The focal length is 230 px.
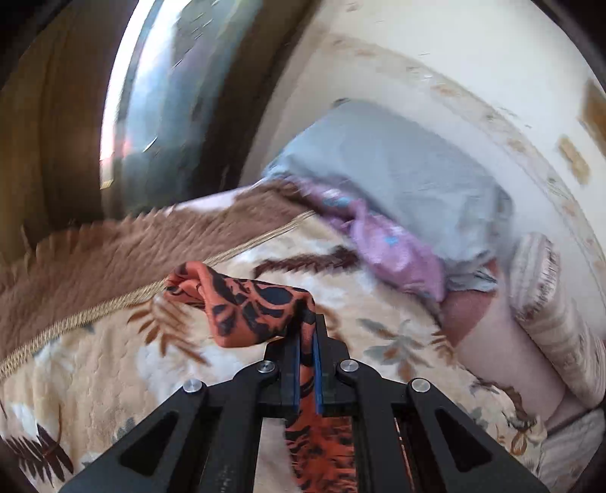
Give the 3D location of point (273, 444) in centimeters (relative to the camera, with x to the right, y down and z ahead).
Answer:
(-3.0, 19.1, 18.5)

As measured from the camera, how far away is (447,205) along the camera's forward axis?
1.472 ft

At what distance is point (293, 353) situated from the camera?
86 mm

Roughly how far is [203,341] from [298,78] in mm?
936

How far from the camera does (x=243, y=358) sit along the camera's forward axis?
24.7cm

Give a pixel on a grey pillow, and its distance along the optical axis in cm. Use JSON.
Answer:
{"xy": [398, 178], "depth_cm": 48.8}

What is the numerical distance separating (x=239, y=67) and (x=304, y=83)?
0.301m

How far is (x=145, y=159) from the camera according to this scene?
21.34 inches

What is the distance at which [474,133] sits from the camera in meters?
0.490

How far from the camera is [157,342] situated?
207mm

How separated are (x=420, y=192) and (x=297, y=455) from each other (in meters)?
0.540

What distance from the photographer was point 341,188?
481 mm

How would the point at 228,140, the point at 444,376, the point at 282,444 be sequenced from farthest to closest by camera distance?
the point at 228,140 → the point at 444,376 → the point at 282,444

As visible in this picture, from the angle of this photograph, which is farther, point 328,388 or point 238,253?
point 238,253

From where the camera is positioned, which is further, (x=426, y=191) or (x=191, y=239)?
(x=426, y=191)

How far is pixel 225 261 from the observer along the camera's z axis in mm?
336

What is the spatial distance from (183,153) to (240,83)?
305mm

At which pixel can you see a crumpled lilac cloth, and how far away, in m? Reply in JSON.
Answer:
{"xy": [394, 250], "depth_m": 0.408}

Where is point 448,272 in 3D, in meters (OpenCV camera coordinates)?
(0.323, 0.025, 0.439)
